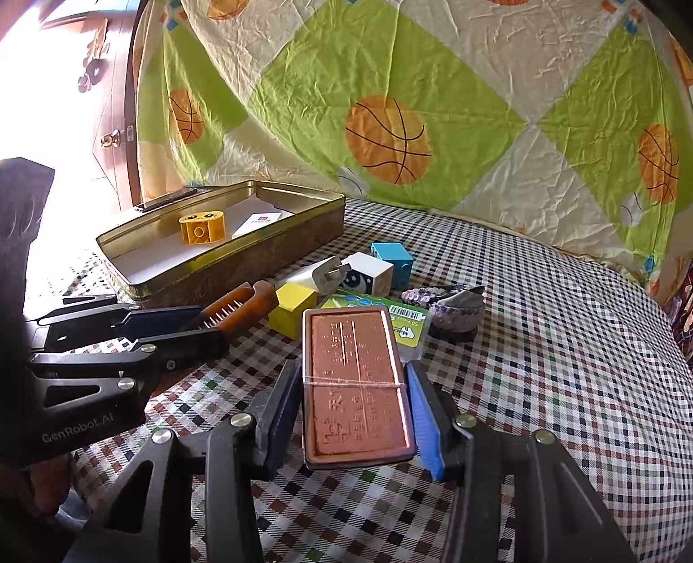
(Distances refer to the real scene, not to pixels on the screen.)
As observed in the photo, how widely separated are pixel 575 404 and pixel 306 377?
19.8cm

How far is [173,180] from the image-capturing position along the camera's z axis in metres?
0.660

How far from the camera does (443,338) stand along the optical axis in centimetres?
20.2

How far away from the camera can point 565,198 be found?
13.65 inches

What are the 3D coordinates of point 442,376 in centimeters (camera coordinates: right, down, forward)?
(6.4, 6.3, 16.9)

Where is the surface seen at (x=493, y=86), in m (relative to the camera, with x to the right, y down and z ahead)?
(0.231, -0.318, 0.313)

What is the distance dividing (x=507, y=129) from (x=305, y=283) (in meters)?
0.407

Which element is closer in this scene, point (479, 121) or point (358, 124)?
point (479, 121)

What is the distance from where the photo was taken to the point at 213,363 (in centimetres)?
16.7

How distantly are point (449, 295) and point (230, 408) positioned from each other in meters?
0.169

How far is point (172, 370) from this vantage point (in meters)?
0.106

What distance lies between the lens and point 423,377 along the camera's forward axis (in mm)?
100

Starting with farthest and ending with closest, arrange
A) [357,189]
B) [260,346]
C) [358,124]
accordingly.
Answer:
[357,189], [358,124], [260,346]

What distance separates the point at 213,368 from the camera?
0.533 feet

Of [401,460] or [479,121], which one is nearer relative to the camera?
[401,460]

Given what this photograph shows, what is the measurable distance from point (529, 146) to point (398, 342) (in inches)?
16.21

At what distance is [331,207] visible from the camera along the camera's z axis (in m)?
0.328

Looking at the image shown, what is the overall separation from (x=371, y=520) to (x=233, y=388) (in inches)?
4.36

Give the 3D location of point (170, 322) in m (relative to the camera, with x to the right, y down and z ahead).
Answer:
(-0.105, 0.023, 0.138)

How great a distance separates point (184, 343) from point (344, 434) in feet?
0.283

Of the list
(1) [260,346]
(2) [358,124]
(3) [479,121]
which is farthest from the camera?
(2) [358,124]

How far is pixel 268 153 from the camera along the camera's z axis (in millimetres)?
533

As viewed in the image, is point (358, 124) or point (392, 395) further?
point (358, 124)
